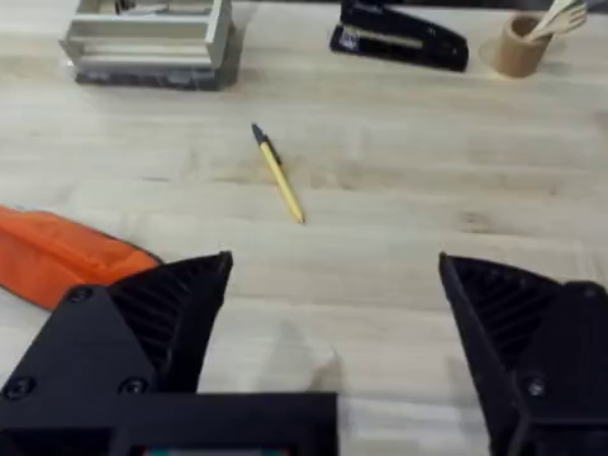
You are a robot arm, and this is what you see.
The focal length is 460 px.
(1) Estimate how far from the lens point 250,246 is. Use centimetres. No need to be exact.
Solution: 51 cm.
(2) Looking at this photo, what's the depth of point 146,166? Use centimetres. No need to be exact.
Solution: 56 cm.
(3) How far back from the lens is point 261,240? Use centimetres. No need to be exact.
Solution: 51 cm.
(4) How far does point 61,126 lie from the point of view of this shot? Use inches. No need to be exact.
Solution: 24 in.
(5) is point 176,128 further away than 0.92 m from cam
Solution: Nope.
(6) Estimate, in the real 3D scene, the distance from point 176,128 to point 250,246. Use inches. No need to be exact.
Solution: 8 in.
